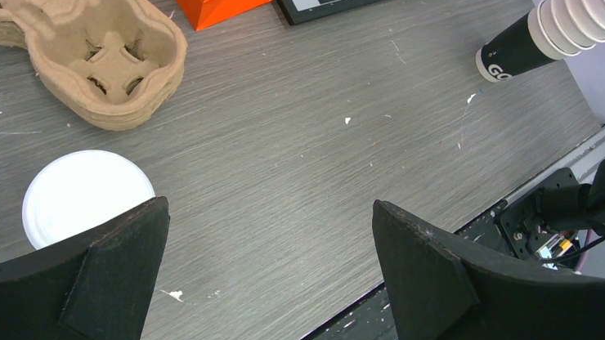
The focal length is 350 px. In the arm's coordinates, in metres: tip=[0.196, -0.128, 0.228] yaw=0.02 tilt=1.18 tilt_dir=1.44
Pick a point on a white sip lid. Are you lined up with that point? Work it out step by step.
White sip lid: pixel (91, 185)
Where the gripper would land if lowered straight down: (194, 239)
Offset right in the image ≈ -0.089 m
Offset up in the image ≈ 0.034 m
Image right, in the arm's axes = (cos(yaw), sin(yaw)) = (cos(0.02), sin(0.02)) = (1.000, 0.020)
Image up, in the arm's axes = (-sin(yaw), cos(yaw)) = (-0.020, 1.000)
Move = offset right × image right + offset up × image up = -0.089 × (1.000, 0.020) + 0.034 × (-0.020, 1.000) = (-0.090, 0.032) m
New position = tip + move = (0.196, -0.128) + (-0.090, 0.032) = (0.106, -0.096) m
Distance to move = √((-0.090)² + 0.032²) = 0.096 m
Lined up (within 0.02 m)? 0.096 ≥ 0.02, so no
